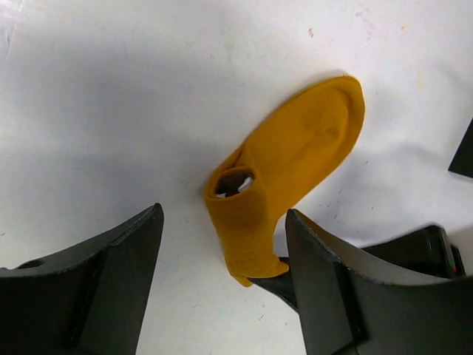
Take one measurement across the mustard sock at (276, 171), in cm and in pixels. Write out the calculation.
True span ~ 14.9 cm
Edge pixels: (227, 264), (324, 81)
Apparent span = sqrt((324 - 227)**2 + (264 - 81)**2) = 207 px
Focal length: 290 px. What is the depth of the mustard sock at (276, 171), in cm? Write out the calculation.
Distance = focal length * true span / apparent span = 290 * 14.9 / 207 = 20.9 cm
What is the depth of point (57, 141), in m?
0.139
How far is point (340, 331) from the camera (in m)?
0.072
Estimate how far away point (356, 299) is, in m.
0.063
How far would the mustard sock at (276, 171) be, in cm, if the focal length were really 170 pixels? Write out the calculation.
Distance = focal length * true span / apparent span = 170 * 14.9 / 207 = 12.2 cm
